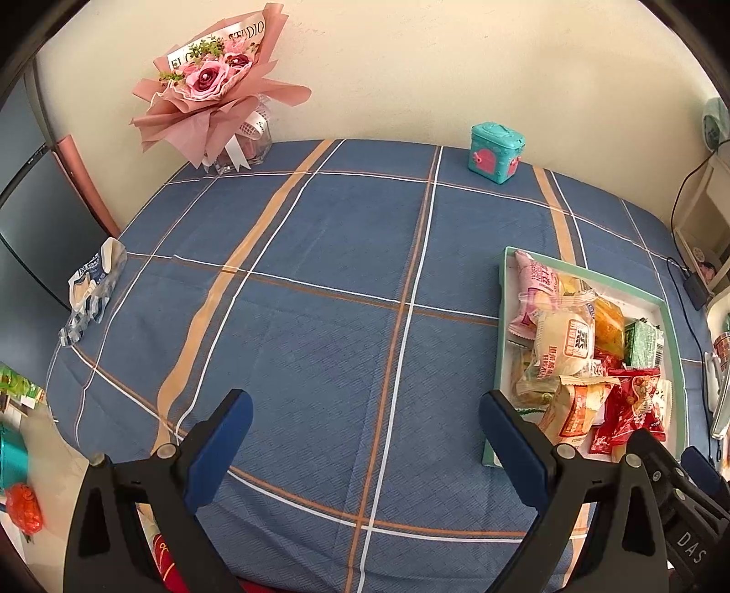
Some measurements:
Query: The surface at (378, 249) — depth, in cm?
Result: ~32.5 cm
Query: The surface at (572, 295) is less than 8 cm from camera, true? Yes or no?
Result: no
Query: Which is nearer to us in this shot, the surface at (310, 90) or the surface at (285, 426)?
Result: the surface at (285, 426)
